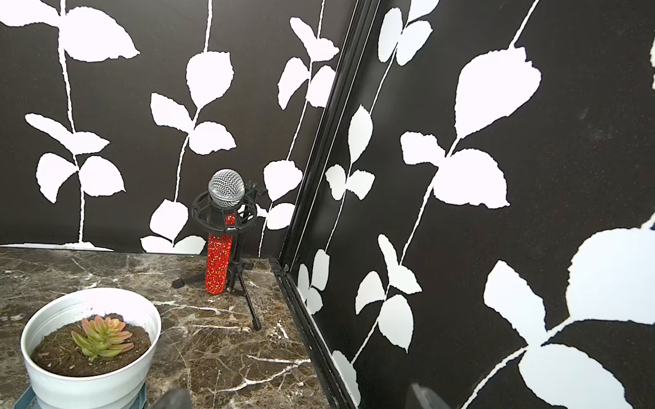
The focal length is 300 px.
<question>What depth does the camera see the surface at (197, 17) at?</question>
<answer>About 50.7 cm from the camera.</answer>
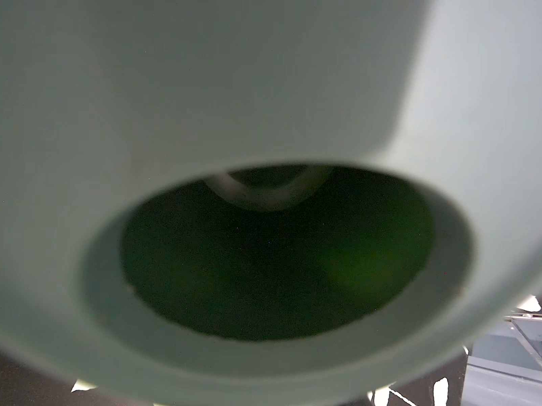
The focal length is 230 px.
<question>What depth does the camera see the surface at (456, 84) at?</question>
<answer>About 4.0 cm from the camera.</answer>
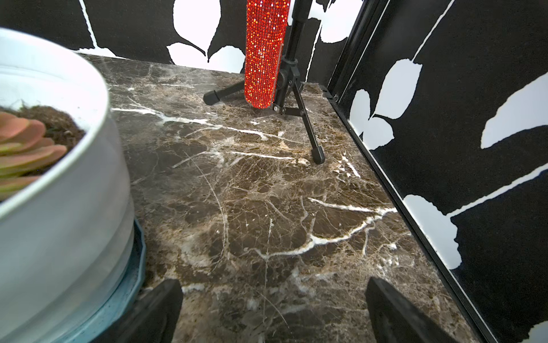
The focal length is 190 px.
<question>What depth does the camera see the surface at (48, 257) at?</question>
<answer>About 6.2 cm from the camera.</answer>
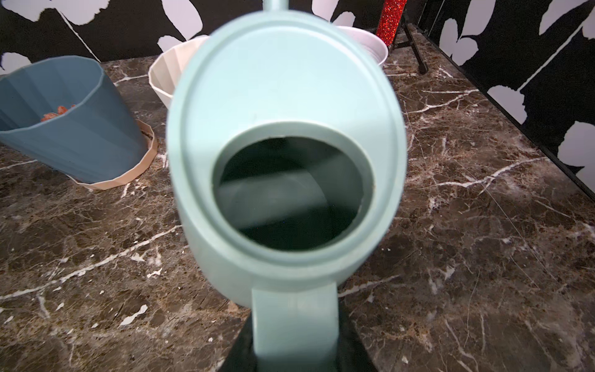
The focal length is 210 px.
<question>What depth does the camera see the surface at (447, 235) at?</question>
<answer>About 28.0 cm from the camera.</answer>
